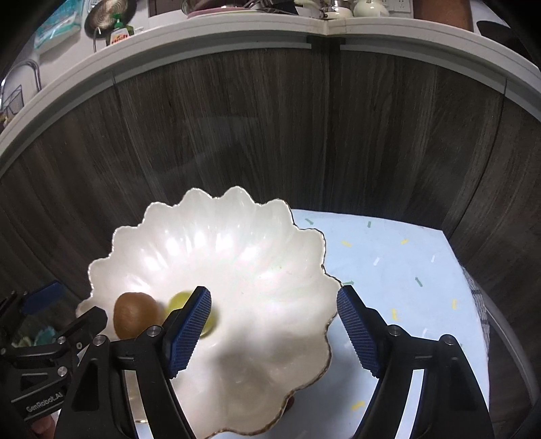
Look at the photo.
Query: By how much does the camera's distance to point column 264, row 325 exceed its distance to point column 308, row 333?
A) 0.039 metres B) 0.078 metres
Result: A)
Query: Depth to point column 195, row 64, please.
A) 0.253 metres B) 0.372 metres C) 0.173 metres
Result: A)
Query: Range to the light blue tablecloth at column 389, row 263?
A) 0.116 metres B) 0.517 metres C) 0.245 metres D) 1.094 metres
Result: C)
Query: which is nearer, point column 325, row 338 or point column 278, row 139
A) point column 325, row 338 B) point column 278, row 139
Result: A)
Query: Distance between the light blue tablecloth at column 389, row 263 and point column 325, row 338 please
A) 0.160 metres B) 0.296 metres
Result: A)
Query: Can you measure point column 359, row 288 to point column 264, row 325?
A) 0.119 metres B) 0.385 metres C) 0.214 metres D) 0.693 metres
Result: A)
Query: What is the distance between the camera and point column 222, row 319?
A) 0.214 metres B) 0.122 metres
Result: A)
